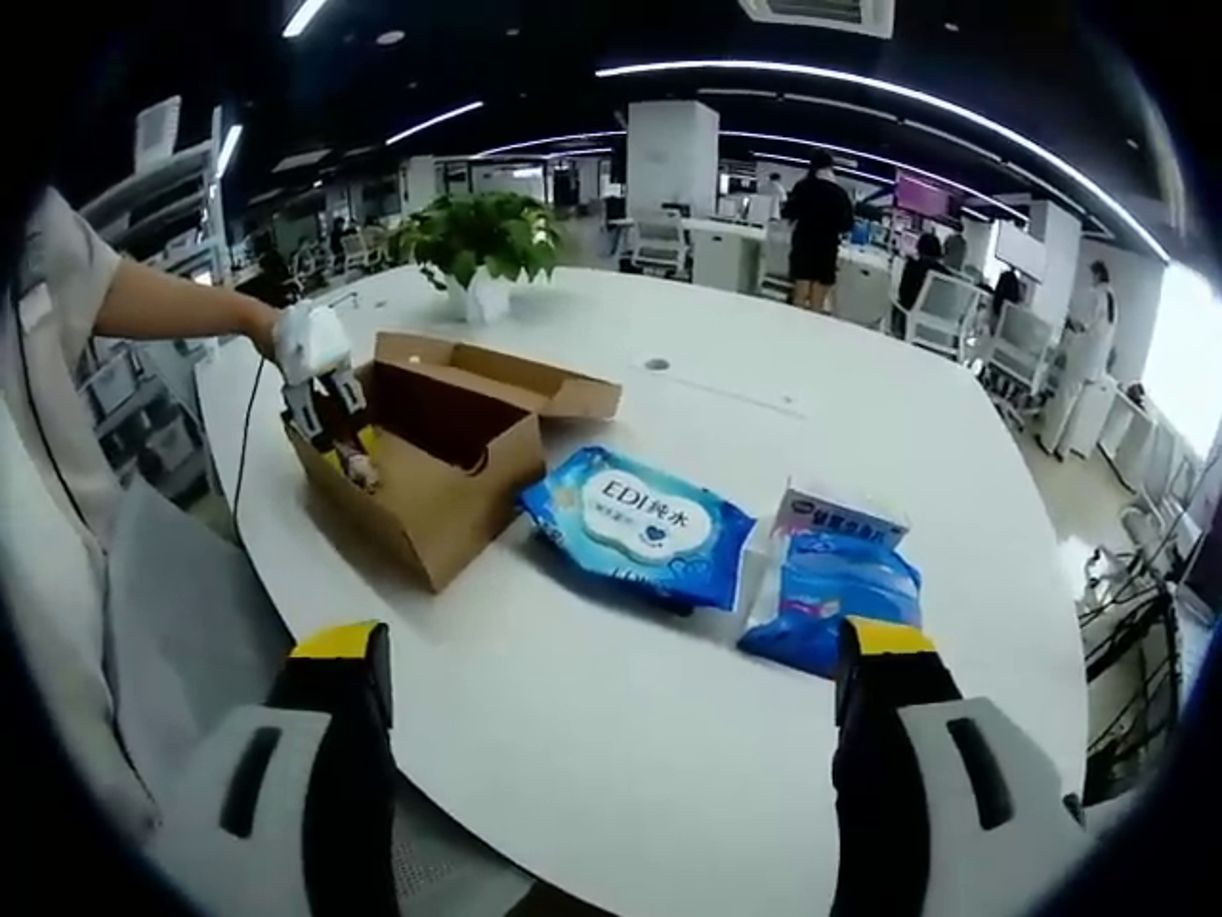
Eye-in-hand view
The camera depth at the blue wipes pack located at 625,520 is 311 millimetres.
The distance between the lens and the potted plant located at 472,243 is 682 millimetres.
The overall length of the blue wipes pack located at 625,520 works out to 173 millimetres.
